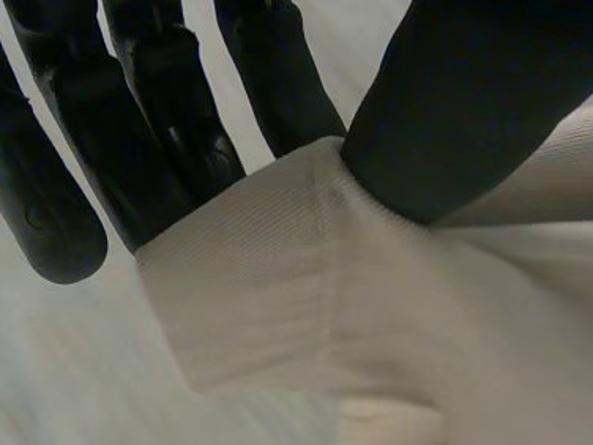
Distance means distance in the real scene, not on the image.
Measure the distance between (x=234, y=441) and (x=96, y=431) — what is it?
14.0 cm

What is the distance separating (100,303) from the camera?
62.1cm

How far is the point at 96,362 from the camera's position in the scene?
0.609 meters

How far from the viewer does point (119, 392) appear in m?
0.603

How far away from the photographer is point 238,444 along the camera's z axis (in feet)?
1.949

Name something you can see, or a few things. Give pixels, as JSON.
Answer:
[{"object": "waistband", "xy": [276, 265]}]

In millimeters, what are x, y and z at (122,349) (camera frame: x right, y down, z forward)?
(-178, 130, 612)

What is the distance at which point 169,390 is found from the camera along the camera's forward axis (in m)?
0.604

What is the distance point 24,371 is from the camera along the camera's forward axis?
607 mm

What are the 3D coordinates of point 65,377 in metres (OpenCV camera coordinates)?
(-0.237, 0.160, 0.606)

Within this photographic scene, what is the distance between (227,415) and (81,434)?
0.152 metres

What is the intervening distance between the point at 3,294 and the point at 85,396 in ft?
0.463

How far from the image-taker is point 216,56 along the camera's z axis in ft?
2.210

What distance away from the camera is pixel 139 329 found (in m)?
0.616

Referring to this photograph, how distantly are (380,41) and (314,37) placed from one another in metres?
0.070
